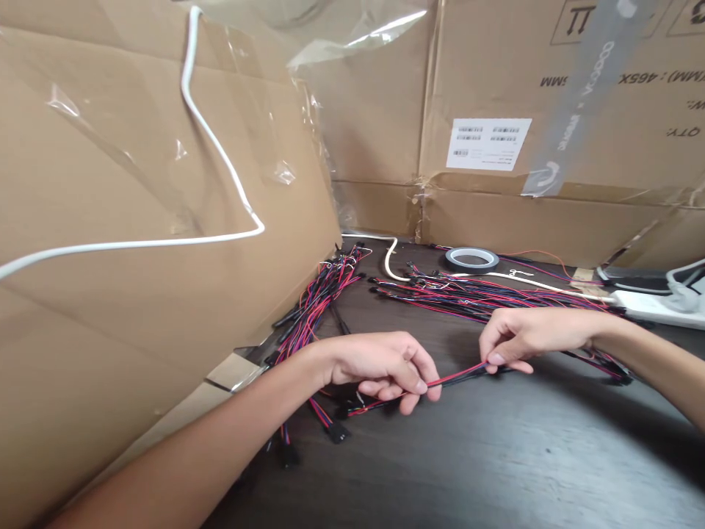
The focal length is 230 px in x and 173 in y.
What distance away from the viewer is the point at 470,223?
1.341 ft

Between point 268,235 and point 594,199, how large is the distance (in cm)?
45.8

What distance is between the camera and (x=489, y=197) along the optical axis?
34.8cm

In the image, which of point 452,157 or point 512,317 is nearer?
point 512,317

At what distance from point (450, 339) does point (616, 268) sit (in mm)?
369

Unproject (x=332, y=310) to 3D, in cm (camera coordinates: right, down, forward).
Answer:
(-2.8, 9.5, 37.6)

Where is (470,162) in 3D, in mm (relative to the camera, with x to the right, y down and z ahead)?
(179, -208, 325)

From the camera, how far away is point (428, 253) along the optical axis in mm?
480

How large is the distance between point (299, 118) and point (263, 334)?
379 millimetres

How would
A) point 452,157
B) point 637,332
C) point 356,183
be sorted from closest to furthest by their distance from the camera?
point 637,332 → point 452,157 → point 356,183

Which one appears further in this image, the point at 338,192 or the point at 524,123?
the point at 338,192

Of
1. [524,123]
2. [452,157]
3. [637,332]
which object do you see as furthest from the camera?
[452,157]

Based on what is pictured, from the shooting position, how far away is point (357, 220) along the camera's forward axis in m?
0.54

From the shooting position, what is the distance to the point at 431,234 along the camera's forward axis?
480 mm

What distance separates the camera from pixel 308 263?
1.339ft

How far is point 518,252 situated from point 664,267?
24.5 cm

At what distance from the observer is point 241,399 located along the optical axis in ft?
0.68

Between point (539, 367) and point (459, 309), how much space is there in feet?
0.42

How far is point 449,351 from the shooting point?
283 mm

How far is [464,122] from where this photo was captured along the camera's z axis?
29.6 cm

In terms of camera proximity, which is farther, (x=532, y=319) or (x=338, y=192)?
(x=338, y=192)

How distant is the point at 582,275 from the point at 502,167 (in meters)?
0.31

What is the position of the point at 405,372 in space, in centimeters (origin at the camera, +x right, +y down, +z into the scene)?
(5.0, 13.3, 20.8)
